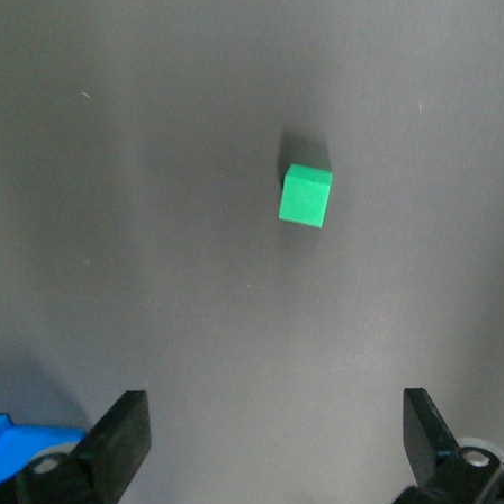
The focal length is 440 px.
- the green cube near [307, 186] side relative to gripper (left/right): Right.
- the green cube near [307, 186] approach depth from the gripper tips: 177 mm.
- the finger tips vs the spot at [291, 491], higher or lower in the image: Higher.
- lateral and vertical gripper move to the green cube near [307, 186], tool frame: Right by 12 mm, up by 98 mm.
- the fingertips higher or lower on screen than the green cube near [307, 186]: Lower.
